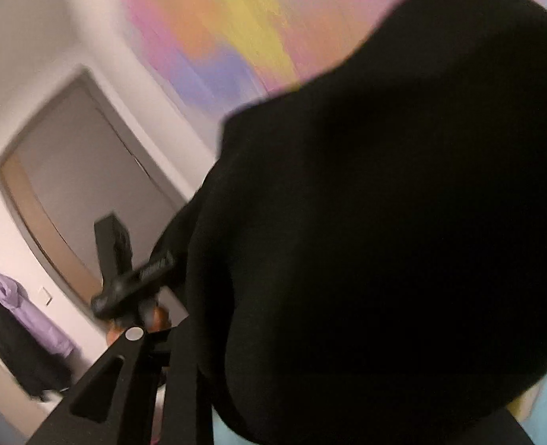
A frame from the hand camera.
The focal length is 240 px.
I'd like the distance from the camera to the surface at (x=266, y=41). Reply in plain English.
I'd say 210 mm.
I want to know how far the surface at (x=171, y=48) is from the camera. Reply in plain English.
328 mm, roughly.
Along the viewing direction, how far away is the surface at (x=103, y=173)? Reply in plain English.
It's roughly 1114 mm from the lens.
